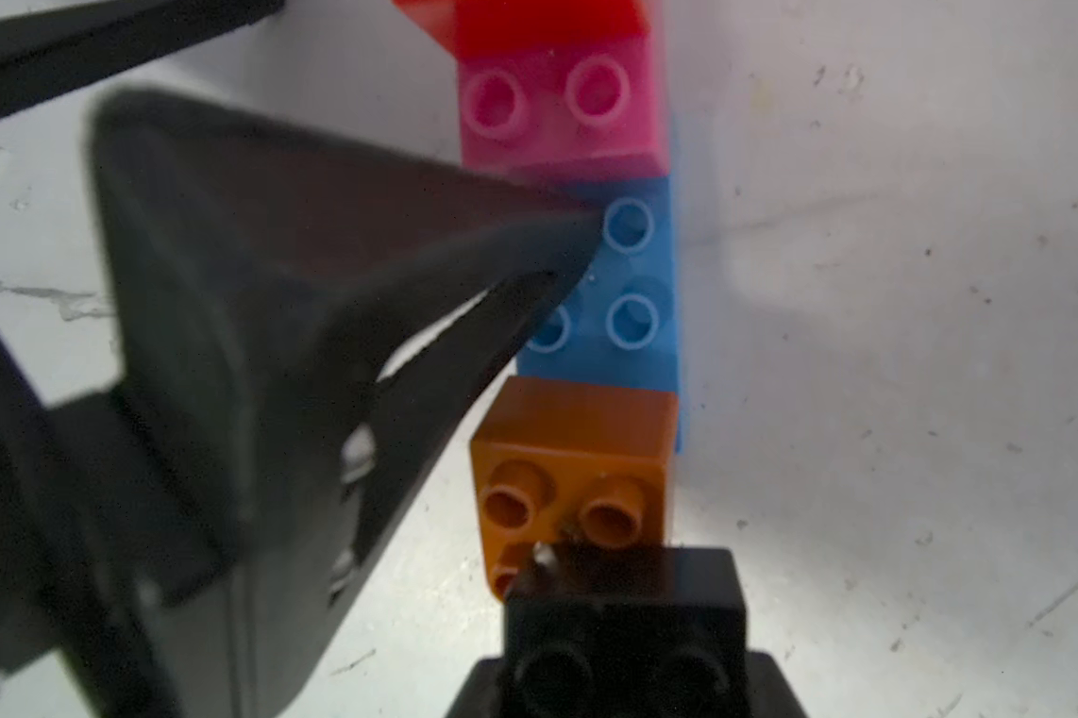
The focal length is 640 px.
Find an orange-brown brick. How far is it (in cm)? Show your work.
Location: (569, 442)
Endpoints: (473, 483), (670, 500)
Size in pixels = sqrt((670 - 473)^2 + (500 - 483)^2) = 198 px
True size: about 3.0 cm
Depth = focal length * true size / size in pixels = 640 * 3.0 / 198 = 9.7 cm
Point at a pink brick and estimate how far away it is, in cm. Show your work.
Location: (564, 112)
Endpoints: (461, 118), (664, 105)
Size in pixels = sqrt((664 - 461)^2 + (118 - 105)^2) = 203 px
True size: about 3.1 cm
Depth = focal length * true size / size in pixels = 640 * 3.1 / 203 = 9.8 cm
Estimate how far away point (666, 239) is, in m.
0.12
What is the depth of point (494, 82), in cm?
9.7
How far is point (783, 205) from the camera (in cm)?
13.1
